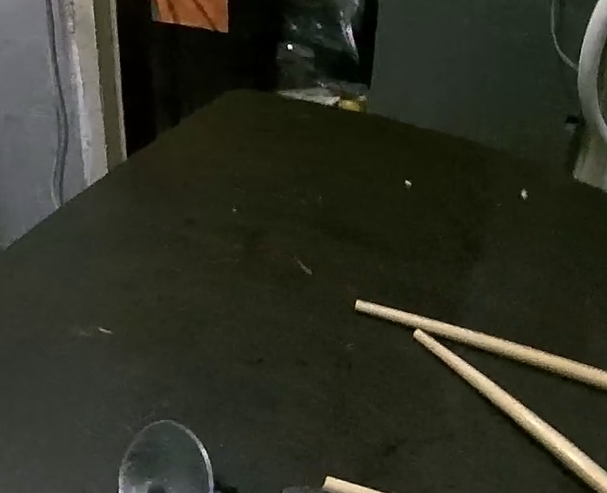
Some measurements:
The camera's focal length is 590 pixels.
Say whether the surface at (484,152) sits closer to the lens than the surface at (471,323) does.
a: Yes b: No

b: No

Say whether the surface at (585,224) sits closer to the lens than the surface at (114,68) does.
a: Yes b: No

a: Yes

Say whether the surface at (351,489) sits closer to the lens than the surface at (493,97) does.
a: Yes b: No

a: Yes

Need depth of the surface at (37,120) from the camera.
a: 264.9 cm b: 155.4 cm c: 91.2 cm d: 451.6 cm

c: 91.2 cm

